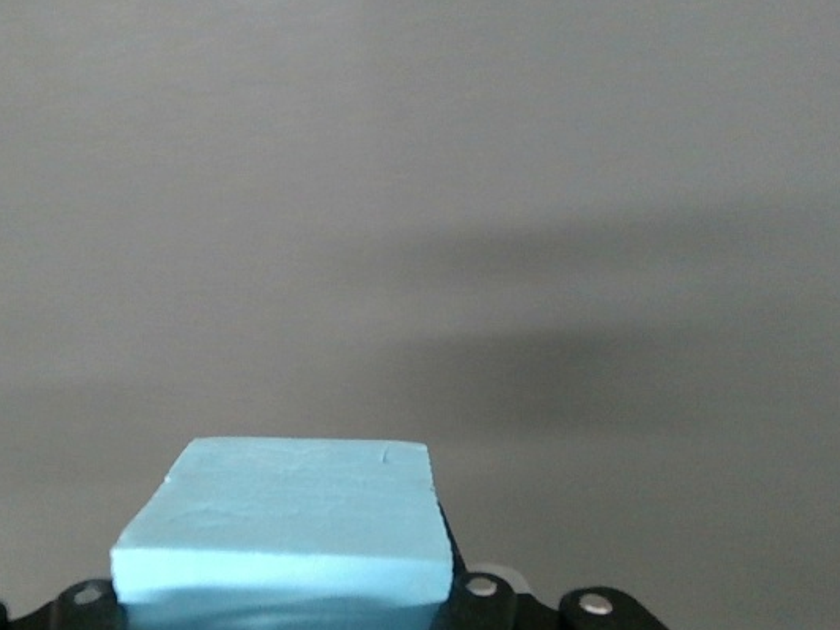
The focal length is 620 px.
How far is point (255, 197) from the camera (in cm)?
36.5
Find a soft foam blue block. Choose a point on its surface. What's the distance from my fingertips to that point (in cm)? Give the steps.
Where the fingertips would meet: pixel (305, 558), depth: about 16.4 cm
Soft foam blue block: pixel (283, 565), depth: about 10.8 cm
Ahead = object depth - fingertip depth = 10.8 - 16.4 = -5.6 cm
Right of the fingertips: about 0.0 cm
Down from the fingertips: about -2.0 cm
Total distance = sqrt(ahead^2 + right^2 + down^2) = sqrt((-5.6)^2 + 0.0^2 + (-2.0)^2) = 5.9 cm
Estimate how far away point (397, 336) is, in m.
0.387
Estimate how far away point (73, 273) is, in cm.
38.6
